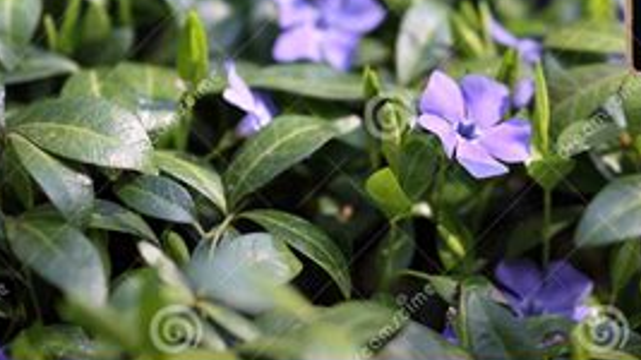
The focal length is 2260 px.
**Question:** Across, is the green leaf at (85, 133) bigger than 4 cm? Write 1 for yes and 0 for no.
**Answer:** 0

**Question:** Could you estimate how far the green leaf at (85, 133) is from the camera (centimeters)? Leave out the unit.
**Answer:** 60.1

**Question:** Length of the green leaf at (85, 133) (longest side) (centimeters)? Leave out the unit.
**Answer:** 3.7

